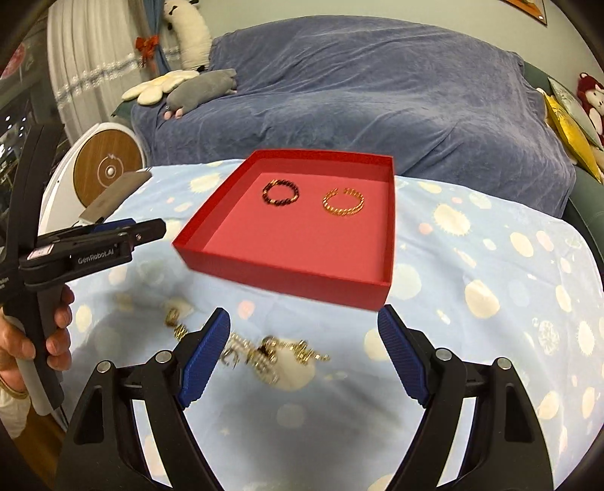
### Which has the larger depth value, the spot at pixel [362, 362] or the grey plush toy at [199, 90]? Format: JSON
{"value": "grey plush toy at [199, 90]"}

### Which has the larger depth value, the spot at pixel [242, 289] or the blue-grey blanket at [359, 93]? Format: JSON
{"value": "blue-grey blanket at [359, 93]"}

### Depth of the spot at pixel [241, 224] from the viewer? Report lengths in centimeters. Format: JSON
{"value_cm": 32.5}

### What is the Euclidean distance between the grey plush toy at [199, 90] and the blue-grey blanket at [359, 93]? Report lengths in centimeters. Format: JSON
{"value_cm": 81.1}

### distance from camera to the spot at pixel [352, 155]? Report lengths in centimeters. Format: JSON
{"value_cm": 34.6}

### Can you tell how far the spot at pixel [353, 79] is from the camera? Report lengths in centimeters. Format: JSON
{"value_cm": 88.2}

